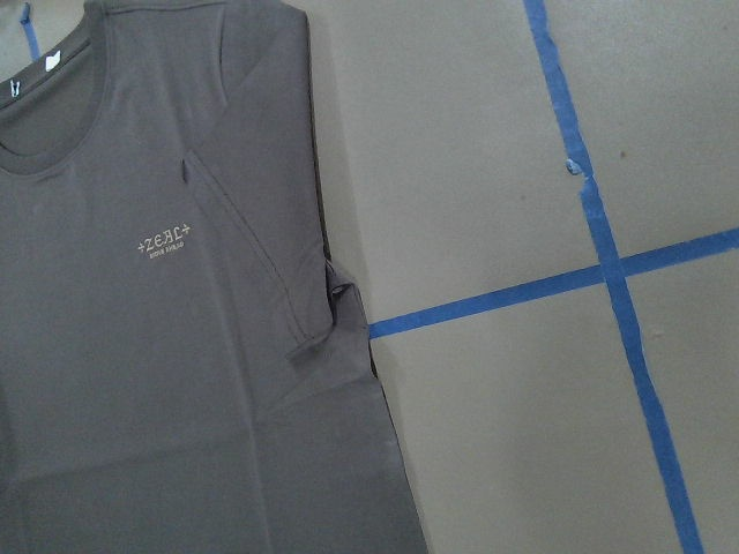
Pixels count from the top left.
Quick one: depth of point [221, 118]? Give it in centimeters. 38.5
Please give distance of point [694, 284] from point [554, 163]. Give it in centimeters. 9.5
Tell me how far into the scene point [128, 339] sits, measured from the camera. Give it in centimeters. 42.3
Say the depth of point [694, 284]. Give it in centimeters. 27.0
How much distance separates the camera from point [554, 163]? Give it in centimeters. 29.6
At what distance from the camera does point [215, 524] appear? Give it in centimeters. 39.1
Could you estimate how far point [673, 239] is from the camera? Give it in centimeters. 27.4
